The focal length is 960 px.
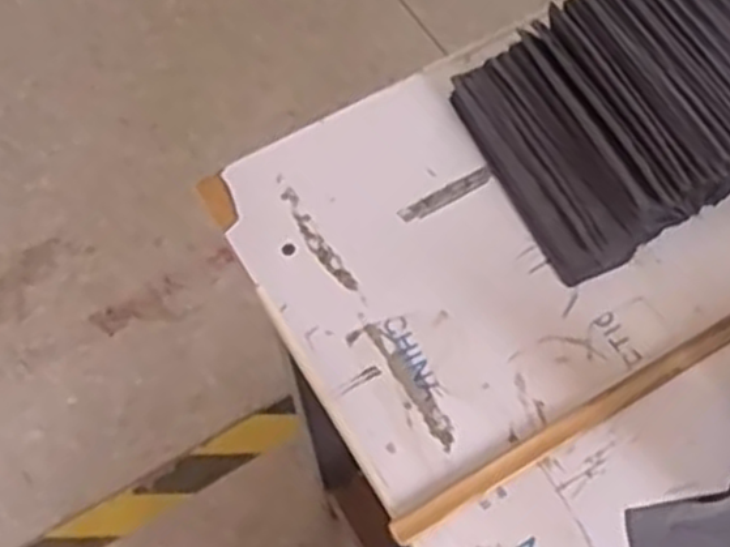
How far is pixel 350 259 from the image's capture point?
22.58 inches

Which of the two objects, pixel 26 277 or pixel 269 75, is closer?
pixel 26 277

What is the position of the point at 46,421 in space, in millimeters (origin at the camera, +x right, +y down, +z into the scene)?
(-442, 205, 1377)

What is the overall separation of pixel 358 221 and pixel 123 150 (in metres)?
1.099

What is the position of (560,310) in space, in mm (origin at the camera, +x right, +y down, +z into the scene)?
(113, 21, 552)

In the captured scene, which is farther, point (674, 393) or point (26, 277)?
point (26, 277)

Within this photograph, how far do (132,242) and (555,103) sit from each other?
100.5cm

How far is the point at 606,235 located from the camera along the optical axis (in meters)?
0.557

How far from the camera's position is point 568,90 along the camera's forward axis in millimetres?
589

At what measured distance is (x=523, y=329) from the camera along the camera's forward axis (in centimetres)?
54.8

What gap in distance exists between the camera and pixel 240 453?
1.321 meters

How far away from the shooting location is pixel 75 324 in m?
1.431

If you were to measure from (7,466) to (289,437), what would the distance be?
1.281ft

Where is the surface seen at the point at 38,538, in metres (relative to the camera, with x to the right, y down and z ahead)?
(-0.420, 0.342, 1.281)

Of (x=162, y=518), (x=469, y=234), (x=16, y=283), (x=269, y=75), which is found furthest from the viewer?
(x=269, y=75)

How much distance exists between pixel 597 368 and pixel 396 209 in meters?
0.154

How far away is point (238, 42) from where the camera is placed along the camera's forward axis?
166.4cm

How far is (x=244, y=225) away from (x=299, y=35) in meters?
1.127

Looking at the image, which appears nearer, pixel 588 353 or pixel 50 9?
pixel 588 353

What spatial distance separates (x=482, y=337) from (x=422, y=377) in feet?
0.138

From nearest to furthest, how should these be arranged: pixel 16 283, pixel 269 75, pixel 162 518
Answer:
1. pixel 162 518
2. pixel 16 283
3. pixel 269 75

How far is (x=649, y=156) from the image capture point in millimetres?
554

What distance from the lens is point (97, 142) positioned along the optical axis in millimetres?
1608
